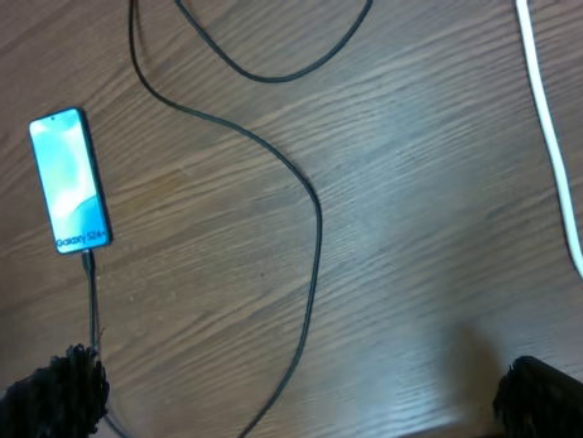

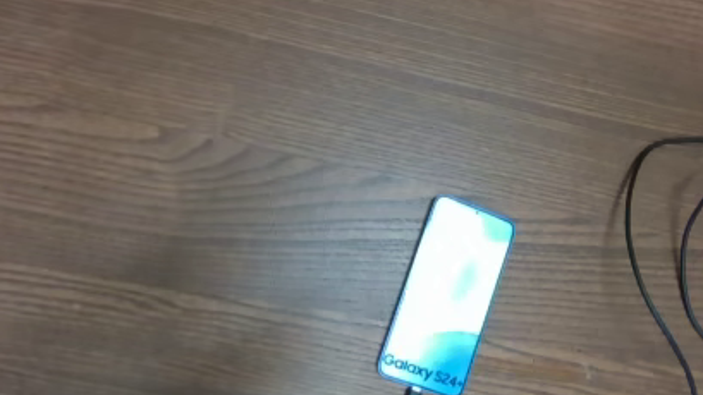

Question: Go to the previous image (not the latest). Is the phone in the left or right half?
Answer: Left

